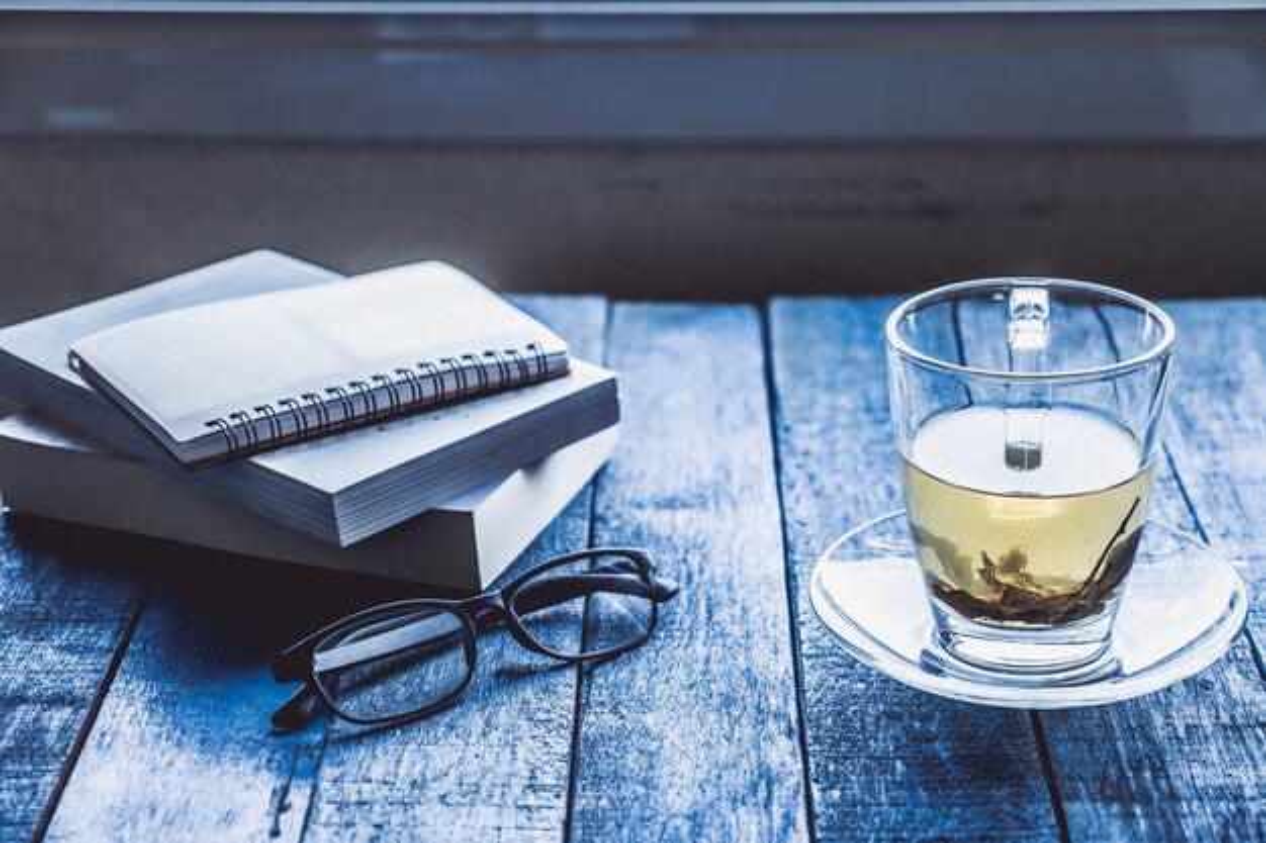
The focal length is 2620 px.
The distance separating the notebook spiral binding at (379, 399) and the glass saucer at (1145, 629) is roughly 26.2 cm.
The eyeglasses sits 83.6 cm from the camera.
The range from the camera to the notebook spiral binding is 87.6 cm.
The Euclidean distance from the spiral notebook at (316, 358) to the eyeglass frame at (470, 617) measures 12.2 cm.
